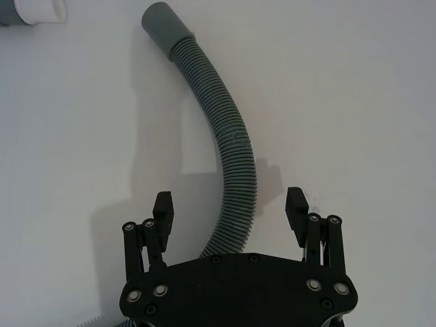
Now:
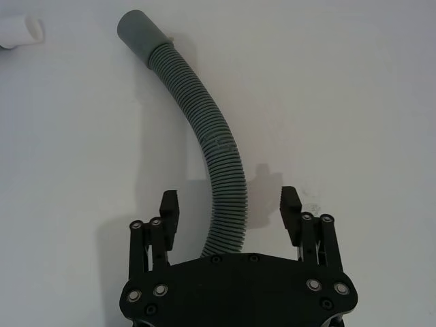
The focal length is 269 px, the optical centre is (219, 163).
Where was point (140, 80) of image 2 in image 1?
[157, 69]
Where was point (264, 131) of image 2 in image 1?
[270, 130]
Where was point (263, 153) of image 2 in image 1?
[267, 150]
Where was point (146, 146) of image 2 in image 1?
[157, 133]
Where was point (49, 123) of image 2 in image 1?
[64, 101]
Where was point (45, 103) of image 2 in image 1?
[62, 81]
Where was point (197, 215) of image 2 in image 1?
[198, 202]
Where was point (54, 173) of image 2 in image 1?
[65, 149]
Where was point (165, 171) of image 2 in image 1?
[172, 158]
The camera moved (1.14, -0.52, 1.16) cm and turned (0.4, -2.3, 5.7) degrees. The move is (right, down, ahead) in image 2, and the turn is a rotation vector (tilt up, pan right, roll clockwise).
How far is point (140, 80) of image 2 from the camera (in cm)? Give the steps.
Match in image 1: (157, 69)
Lens distortion: small
Corrected for the turn = (157, 69) rotated by (-0.4, 2.3, -5.7) degrees = (160, 78)
Parallax in x = 160 - 140 = 20 px
Pixels from centre = 160 - 219 = -59 px
Depth = (focal length * move right - pixels from centre * move ahead) / parallax = (269 * 1.14 - (-59) * 1.16) / 20 = (306.66 - (-68.44)) / 20 = 375.1 / 20 = 18.8 cm
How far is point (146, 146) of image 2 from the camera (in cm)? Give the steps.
Match in image 1: (157, 133)
Lens distortion: small
Corrected for the turn = (157, 133) rotated by (-0.4, 2.3, -5.7) degrees = (166, 141)
Parallax in x = 166 - 146 = 20 px
Pixels from centre = 166 - 219 = -53 px
Depth = (focal length * move right - pixels from centre * move ahead) / parallax = (269 * 1.14 - (-53) * 1.16) / 20 = (306.66 - (-61.48)) / 20 = 368.14 / 20 = 18.4 cm
